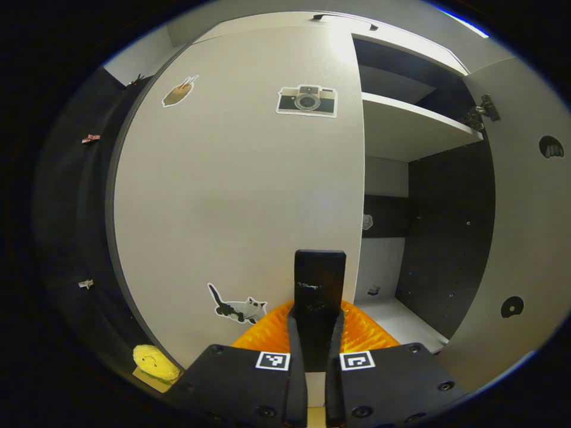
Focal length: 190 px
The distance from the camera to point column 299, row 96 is 5.4in.
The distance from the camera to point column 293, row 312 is 4.4in.
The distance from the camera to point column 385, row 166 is 16.4in.
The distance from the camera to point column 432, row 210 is 12.6in.
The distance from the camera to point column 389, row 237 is 16.3in.
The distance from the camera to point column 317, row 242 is 5.6in.
